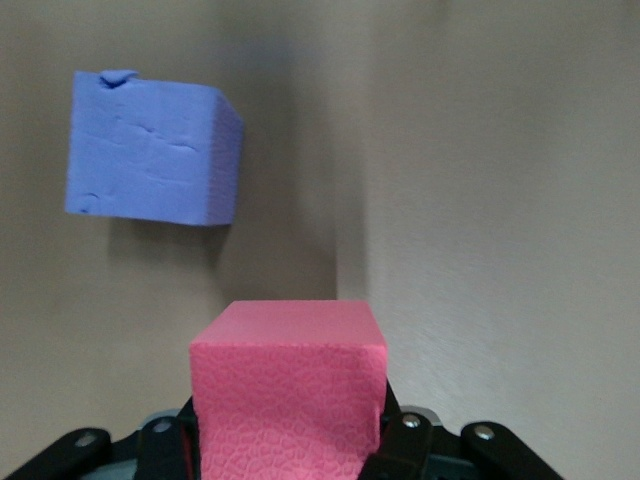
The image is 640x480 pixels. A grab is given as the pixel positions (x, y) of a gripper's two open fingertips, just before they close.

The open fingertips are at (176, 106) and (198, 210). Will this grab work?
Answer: No

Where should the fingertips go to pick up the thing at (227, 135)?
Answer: [[127, 239], [198, 77]]

